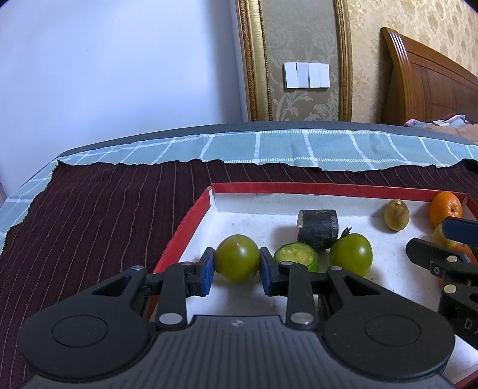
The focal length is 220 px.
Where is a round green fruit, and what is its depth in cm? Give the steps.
Position in the image: (236, 255)
Opposite edges: (219, 244), (255, 273)
Size in pixels = √((255 - 219)² + (273 - 244)²) = 46 px
Actual size ≈ 3.0 cm
Depth = focal length × actual size / size in pixels = 220 × 3.0 / 46 = 14.3 cm
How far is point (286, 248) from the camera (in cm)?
15.4
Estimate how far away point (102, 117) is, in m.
0.685
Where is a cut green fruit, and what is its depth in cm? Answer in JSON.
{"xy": [299, 253], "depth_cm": 14.8}
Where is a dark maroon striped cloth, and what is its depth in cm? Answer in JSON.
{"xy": [98, 220], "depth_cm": 24.7}
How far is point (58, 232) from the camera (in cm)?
23.5
